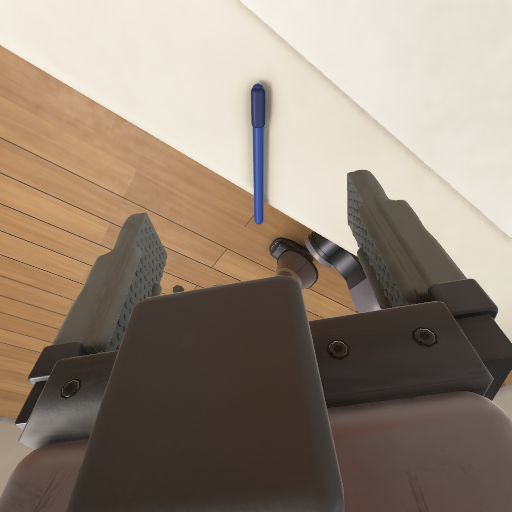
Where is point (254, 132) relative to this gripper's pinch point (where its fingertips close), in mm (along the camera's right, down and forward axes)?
(2, -99, 148)

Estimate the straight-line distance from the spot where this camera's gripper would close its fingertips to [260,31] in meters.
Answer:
0.196

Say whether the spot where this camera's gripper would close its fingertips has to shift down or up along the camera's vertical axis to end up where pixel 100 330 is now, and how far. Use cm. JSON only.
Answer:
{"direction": "down", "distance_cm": 4.3}

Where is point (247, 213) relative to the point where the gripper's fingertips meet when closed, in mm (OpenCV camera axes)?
(-30, -144, 1069)

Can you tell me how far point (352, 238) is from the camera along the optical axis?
40.9cm

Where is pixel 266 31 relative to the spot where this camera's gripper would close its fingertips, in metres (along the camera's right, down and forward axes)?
(0.012, -0.165, 0.105)

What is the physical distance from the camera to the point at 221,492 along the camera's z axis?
3.4cm

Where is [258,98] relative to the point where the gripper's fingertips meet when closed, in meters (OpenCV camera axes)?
(0.005, -0.120, 0.126)

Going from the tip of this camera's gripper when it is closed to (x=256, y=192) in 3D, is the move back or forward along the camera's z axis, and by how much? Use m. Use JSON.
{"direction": "forward", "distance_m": 0.190}

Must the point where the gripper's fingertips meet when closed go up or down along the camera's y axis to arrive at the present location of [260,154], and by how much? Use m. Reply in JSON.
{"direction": "up", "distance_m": 0.082}

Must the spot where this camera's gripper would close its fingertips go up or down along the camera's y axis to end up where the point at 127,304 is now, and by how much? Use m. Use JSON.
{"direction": "down", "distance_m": 0.037}

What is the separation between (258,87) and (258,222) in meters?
0.142

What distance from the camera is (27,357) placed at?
1.758 meters

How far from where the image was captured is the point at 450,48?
0.273 meters

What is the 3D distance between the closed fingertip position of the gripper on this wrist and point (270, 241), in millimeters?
1166

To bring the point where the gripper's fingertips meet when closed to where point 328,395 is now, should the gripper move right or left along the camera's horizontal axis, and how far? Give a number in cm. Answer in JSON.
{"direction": "right", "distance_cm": 1.7}

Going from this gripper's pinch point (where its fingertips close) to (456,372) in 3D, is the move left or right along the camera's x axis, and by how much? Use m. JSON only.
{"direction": "right", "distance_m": 0.040}

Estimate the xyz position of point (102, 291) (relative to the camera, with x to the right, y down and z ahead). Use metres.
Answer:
(-0.054, 0.013, 0.112)
